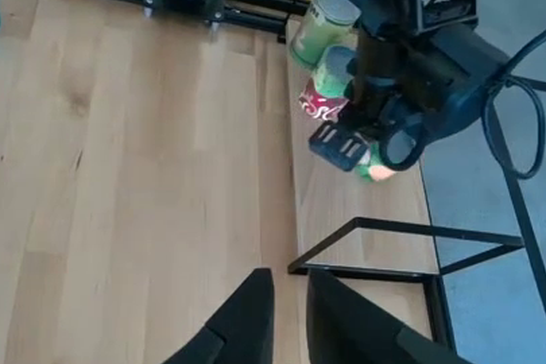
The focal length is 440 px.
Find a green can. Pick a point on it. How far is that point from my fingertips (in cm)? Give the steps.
Where the fingertips would meet: at (282, 285), depth ≈ 10.9 cm
Green can: at (332, 14), depth ≈ 58.2 cm
Ahead = object depth - fingertip depth = 58.2 - 10.9 = 47.3 cm
Right of the fingertips ≈ 11.3 cm
Down from the fingertips ≈ -28.2 cm
Distance = sqrt(ahead^2 + right^2 + down^2) = sqrt(47.3^2 + 11.3^2 + (-28.2)^2) = 56.2 cm
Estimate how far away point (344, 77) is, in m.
0.57
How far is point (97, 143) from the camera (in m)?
0.57
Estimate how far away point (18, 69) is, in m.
0.58
